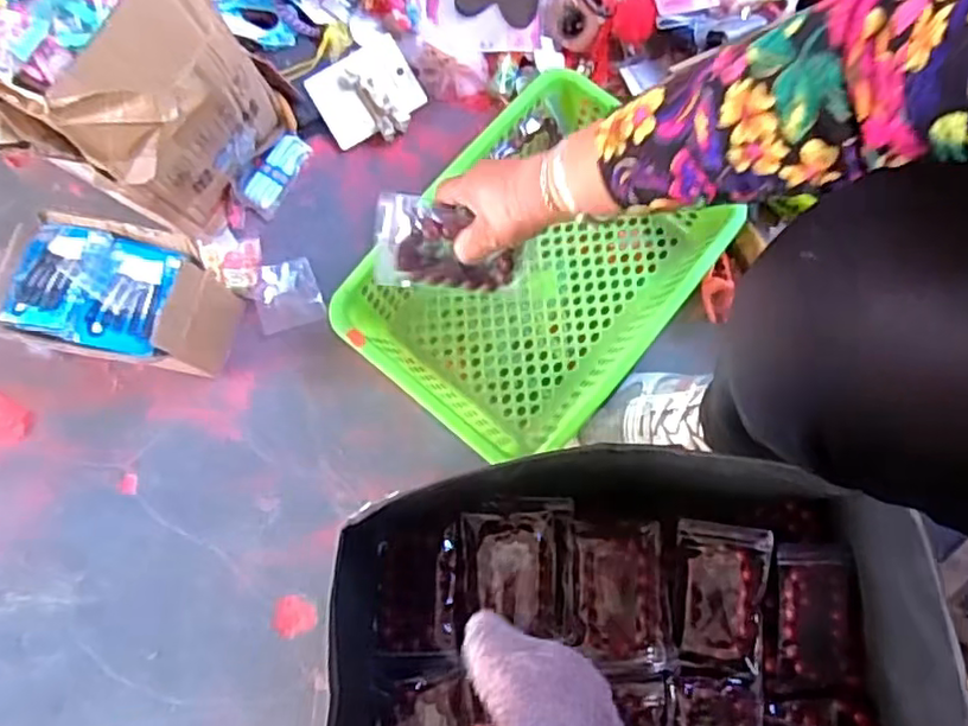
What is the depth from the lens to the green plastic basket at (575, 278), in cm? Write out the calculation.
Edges: (614, 99), (380, 372)
Physical size across the line of sight ~ 33.2 cm
Size in pixels = sqrt((614 - 380)**2 + (372 - 99)**2) = 360 px
Focal length ~ 740 px
Depth = focal length * physical size / size in pixels = 740 * 33.2 / 360 = 68.2 cm
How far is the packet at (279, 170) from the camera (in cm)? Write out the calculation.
Edges: (300, 137), (248, 208)
Physical size across the line of sight ~ 8.8 cm
Size in pixels = sqrt((300 - 248)**2 + (208 - 137)**2) = 88 px
Depth = focal length * physical size / size in pixels = 740 * 8.8 / 88 = 74.0 cm
